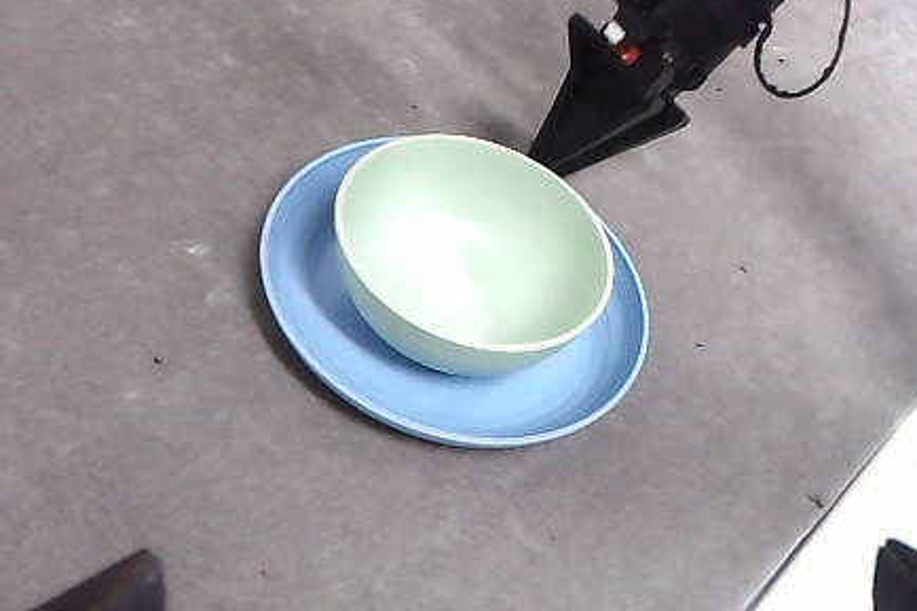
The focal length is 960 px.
Input: Left or right: which way must the jaws travel to line up with the bowl seen at column 468, row 246?
Output: left
Input: The bowl seen at column 468, row 246: still ahead of the fingertips after they advance 0.2 m in the direction they face?
Output: yes
